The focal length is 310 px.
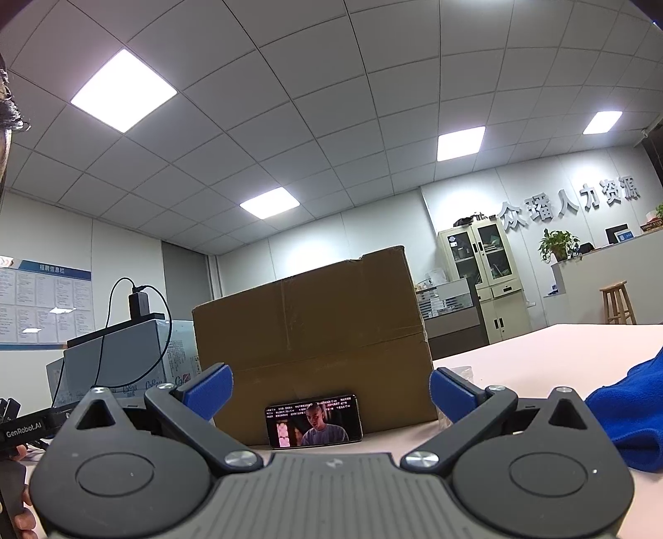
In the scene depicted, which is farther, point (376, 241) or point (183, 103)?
point (376, 241)

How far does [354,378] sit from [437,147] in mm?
3357

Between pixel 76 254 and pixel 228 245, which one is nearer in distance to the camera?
pixel 76 254

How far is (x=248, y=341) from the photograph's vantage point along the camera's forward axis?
570 mm

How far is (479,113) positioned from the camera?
2.485m

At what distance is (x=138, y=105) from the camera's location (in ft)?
4.777

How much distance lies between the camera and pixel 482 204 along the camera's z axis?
12.765ft

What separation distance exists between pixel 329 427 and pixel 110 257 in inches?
139.37

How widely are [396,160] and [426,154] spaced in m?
0.377

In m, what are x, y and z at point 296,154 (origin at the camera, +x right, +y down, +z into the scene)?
(-0.342, -1.308, 2.711)

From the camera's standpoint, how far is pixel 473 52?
160.6cm

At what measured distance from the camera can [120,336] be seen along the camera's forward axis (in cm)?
51.0

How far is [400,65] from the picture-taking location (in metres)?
1.749

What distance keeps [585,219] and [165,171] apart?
5.345 m

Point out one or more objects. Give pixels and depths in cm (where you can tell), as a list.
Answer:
- phone [314,422]: 49.4 cm
- blue cloth [622,411]

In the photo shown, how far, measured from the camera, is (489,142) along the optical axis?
10.244 feet

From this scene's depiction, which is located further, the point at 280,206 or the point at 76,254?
the point at 280,206

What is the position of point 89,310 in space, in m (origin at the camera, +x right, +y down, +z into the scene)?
(-2.505, 0.181, 2.470)
